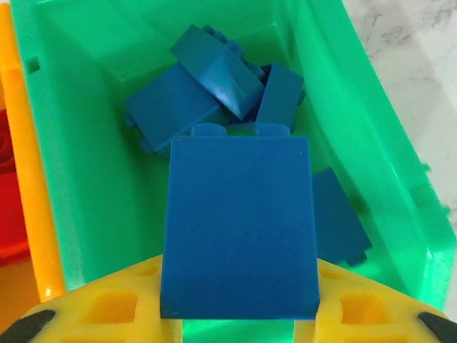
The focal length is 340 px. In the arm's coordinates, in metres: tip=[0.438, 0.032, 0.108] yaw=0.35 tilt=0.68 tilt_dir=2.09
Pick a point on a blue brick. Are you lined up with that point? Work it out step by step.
Blue brick: pixel (240, 226)
Where the gripper would land, going straight down: (238, 277)
Error right in the picture ≈ 0.004 m
Error up in the picture ≈ 0.013 m
Picture right, in the arm's axes = (cos(yaw), sin(yaw)) = (cos(0.35), sin(0.35)) = (0.939, 0.343)
Picture up, in the arm's axes = (-sin(yaw), cos(yaw)) = (-0.343, 0.939)
Move = error right × picture right + error up × picture up = 0.004 × (0.939, 0.343) + 0.013 × (-0.343, 0.939) = (-0.001, 0.014) m
Goal = tip + move = (0.438, 0.032) + (-0.001, 0.014) = (0.437, 0.046) m
Length of the move = √((-0.001)² + 0.014²) = 0.014 m
Lined up (within 0.02 m)? 0.014 < 0.02, so yes
